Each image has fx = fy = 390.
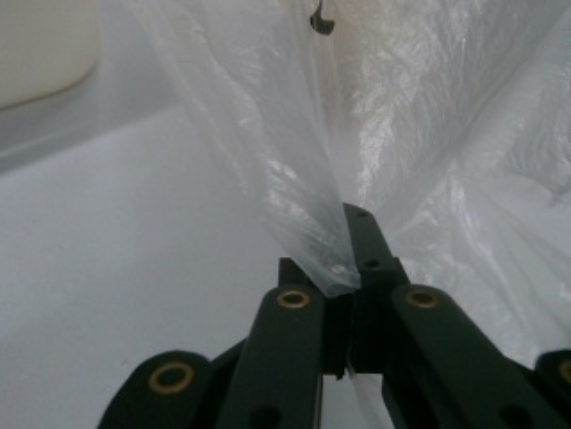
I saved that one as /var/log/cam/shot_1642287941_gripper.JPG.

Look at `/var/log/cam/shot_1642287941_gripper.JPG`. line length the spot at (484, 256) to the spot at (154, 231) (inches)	6
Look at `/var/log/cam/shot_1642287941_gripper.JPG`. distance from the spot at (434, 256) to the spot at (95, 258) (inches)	5
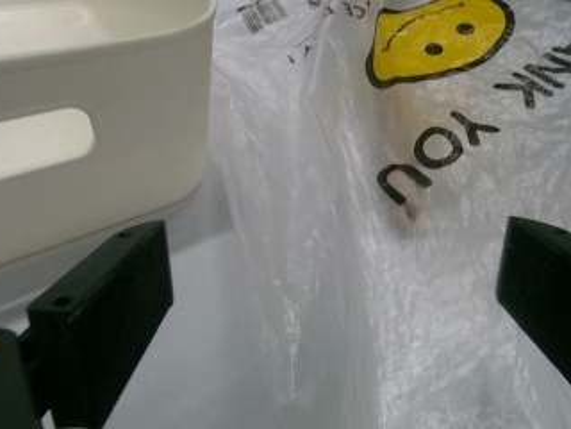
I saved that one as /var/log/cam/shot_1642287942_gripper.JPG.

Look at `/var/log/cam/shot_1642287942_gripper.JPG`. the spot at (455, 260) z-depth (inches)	8
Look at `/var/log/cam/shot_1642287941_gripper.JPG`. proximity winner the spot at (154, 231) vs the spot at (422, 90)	spot at (154, 231)
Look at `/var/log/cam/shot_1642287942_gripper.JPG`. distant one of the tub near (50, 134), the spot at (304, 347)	tub near (50, 134)
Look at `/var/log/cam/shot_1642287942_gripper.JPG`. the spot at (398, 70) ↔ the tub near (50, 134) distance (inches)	9
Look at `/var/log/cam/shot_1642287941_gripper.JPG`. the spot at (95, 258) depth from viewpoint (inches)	6
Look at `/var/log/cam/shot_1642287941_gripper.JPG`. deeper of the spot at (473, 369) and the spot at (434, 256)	spot at (434, 256)
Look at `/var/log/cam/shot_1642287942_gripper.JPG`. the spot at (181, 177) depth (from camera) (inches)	8
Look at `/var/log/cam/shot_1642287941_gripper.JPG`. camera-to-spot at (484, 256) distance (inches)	7
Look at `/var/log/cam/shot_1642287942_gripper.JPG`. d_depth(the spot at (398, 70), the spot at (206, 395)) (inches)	4
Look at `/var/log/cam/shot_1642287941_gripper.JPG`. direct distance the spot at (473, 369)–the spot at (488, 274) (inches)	5
